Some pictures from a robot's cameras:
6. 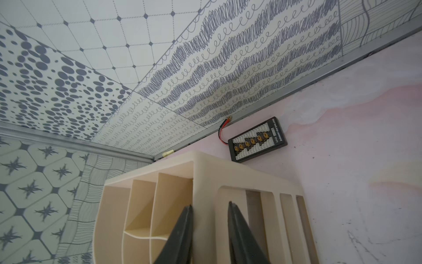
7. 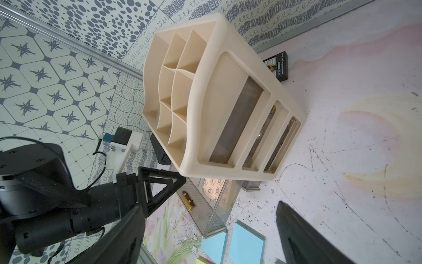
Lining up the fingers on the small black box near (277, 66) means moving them 17.4 centimeters right and 5.3 centimeters up.
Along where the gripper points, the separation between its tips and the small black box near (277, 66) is 34.5 centimeters.
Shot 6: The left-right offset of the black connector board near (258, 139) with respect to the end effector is 12.0 centimeters right.
